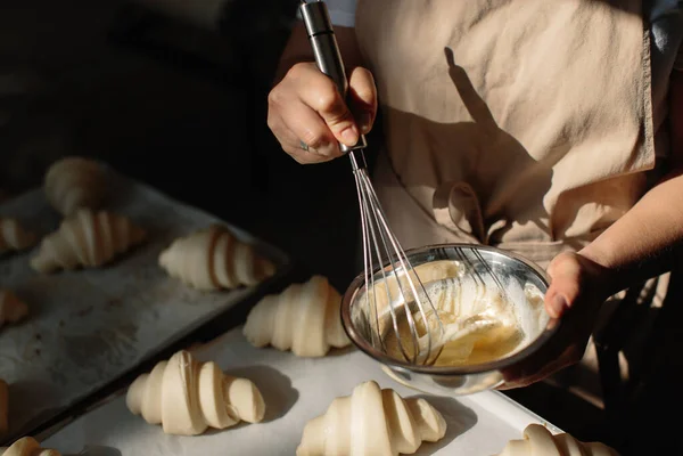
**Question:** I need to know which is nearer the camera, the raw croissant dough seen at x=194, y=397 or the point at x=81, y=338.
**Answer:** The raw croissant dough seen at x=194, y=397

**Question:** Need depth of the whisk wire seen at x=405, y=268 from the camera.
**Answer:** 78.2 cm

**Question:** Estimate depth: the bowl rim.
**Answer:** 67.8 cm

